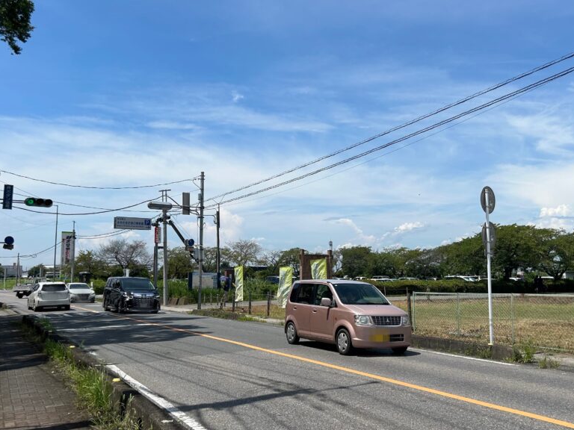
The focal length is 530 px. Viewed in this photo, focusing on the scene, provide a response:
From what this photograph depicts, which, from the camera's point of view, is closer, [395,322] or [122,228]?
[395,322]

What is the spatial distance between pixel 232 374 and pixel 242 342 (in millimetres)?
4664

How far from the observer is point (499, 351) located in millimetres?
10559

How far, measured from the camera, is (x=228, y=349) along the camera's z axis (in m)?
12.0

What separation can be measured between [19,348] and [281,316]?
11528 mm

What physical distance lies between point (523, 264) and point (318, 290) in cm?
5479

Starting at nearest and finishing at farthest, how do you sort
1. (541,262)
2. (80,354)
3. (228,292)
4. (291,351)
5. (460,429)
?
(460,429), (80,354), (291,351), (228,292), (541,262)

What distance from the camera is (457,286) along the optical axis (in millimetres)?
50214

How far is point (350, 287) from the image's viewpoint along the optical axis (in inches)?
479

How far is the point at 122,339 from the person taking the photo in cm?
1464

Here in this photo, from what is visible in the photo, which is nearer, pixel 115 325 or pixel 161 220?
pixel 115 325

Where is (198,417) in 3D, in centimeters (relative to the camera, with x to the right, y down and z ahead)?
(-99, 228, 606)

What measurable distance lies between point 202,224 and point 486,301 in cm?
1790

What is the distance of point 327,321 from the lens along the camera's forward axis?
1169cm

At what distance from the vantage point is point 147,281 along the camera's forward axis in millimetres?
27170

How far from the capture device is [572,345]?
451 inches

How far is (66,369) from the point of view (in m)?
8.87

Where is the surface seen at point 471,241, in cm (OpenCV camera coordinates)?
(2275, 328, 6443)

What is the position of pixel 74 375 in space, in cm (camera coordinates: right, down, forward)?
(-309, 233, 796)

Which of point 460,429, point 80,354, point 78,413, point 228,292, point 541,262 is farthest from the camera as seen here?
point 541,262

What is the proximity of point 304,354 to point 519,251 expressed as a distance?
177 ft

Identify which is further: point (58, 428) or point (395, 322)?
point (395, 322)

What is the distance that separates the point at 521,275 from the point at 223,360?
69416mm
